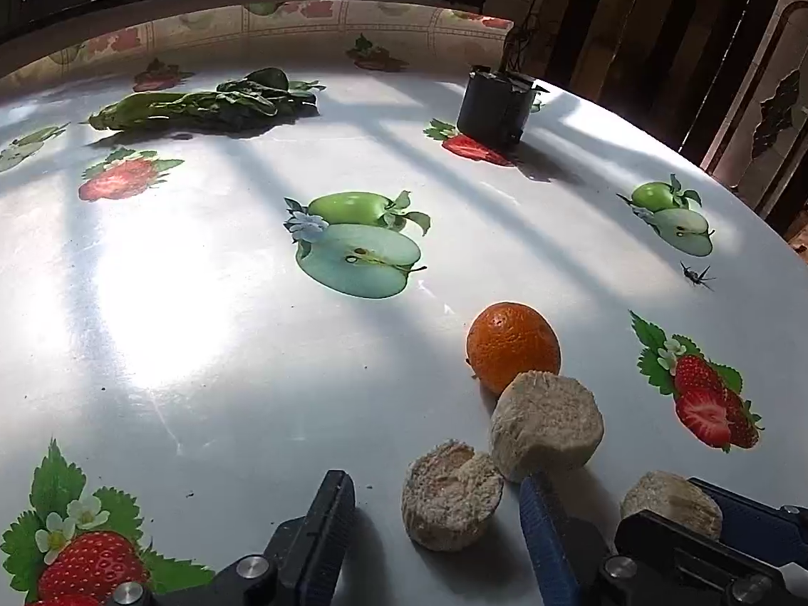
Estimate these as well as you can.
Guess how far the fruit-print table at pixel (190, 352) is from the lens. 144 mm
Say the depth of the orange. 146 mm
Width of the smaller round chunk please. 26 mm
Which object lies further away from the lens, the black pot or the insect? the black pot
